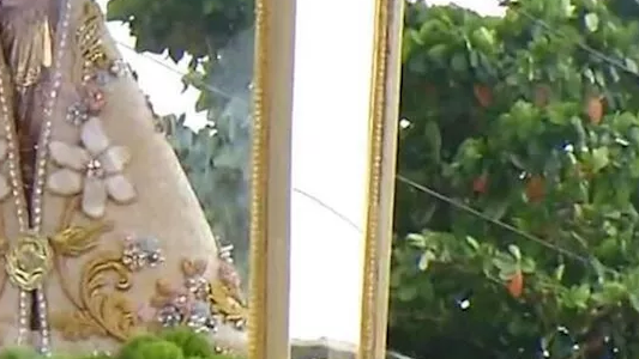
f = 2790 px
Input: How far does the white flower ornament on robe located at (90, 170) lie from the point of view of this shot?
Output: about 7.5 feet
Input: What depth would a depth sensor at the camera report for the statue of virgin mary located at (42, 186)?
Output: about 7.5 feet
Input: If you stretched a string from the surface at (30, 36) straight to the statue of virgin mary located at (42, 186), how long would it be?
Output: about 0.4 feet
Input: What depth would a depth sensor at the camera report for the surface at (113, 104)?
Output: about 7.5 feet
Input: Say how far the white flower ornament on robe located at (90, 170) is from the surface at (113, 104).
Output: about 0.2 feet
Input: Give me the depth of the surface at (30, 36).
Output: about 7.6 feet
Input: Estimate how far from the lens the surface at (119, 199) is.
Output: about 7.5 feet
